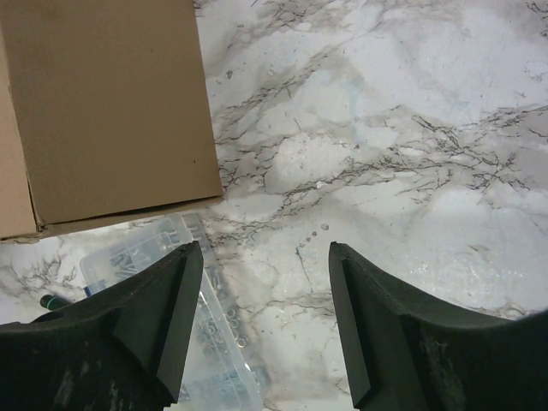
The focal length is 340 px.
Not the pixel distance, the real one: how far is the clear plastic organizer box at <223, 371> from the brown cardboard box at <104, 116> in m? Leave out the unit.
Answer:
0.246
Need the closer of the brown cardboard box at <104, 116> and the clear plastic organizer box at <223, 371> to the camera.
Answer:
brown cardboard box
